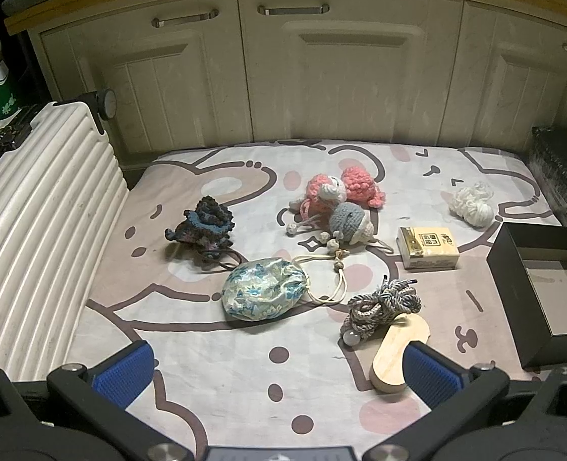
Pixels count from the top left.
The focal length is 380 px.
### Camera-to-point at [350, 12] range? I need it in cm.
About 50.4 centimeters.

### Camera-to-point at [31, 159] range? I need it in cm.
About 38.2 centimeters.

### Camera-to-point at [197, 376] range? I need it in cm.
About 37.5 centimeters.

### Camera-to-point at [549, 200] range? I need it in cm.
About 56.2 centimeters.

